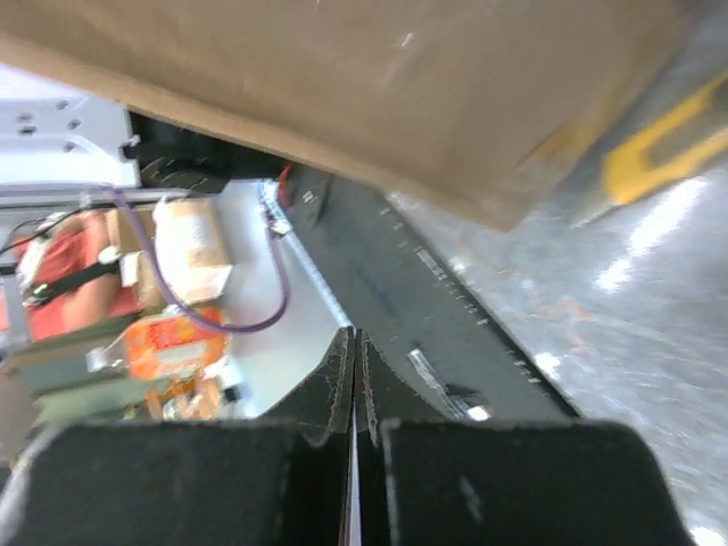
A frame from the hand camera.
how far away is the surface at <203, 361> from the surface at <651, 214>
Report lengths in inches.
Around 27 in.

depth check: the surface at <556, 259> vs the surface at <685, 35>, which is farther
The surface at <556, 259>.

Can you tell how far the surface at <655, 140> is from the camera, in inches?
Around 7 in.

